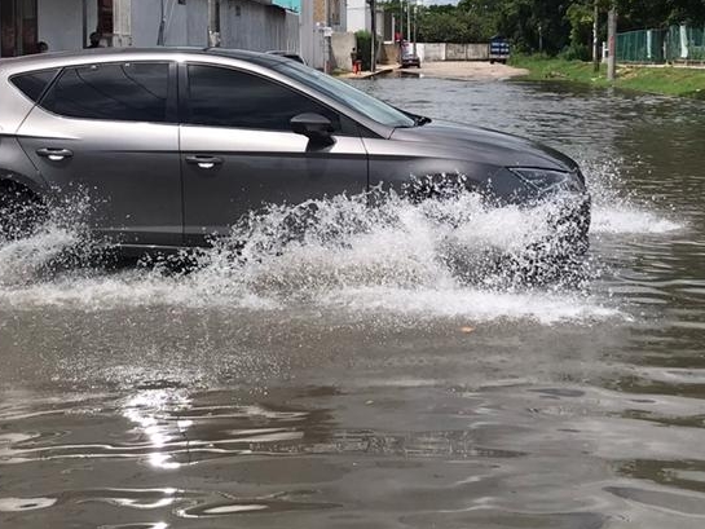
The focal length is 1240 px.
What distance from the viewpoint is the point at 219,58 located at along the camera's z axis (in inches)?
310

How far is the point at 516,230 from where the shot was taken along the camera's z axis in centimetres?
732

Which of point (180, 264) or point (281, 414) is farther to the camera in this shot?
point (180, 264)

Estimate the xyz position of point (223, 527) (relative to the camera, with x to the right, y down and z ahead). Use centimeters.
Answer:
(-41, 83, 401)

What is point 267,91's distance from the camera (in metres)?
7.72

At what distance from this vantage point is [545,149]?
779 centimetres

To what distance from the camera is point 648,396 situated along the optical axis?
5417mm

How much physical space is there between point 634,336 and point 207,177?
2.78m

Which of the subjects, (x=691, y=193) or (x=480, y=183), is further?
(x=691, y=193)

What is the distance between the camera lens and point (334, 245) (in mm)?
7512

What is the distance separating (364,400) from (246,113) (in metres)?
2.91

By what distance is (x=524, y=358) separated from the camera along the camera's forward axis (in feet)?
19.5

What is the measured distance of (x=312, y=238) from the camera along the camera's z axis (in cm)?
753

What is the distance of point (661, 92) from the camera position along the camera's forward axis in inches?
1621

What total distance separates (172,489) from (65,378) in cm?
156

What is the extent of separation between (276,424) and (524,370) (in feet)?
4.38

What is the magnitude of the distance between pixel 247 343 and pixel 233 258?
4.64 ft

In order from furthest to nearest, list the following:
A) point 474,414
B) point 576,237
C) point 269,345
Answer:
point 576,237
point 269,345
point 474,414

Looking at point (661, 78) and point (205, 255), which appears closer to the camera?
point (205, 255)

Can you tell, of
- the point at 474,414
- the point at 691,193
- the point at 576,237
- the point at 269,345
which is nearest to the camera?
the point at 474,414

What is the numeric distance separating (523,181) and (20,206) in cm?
317

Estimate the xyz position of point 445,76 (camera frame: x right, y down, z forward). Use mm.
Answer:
(4775, -9620, 62681)

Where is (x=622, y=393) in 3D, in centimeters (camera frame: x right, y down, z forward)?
(118, 56, 545)
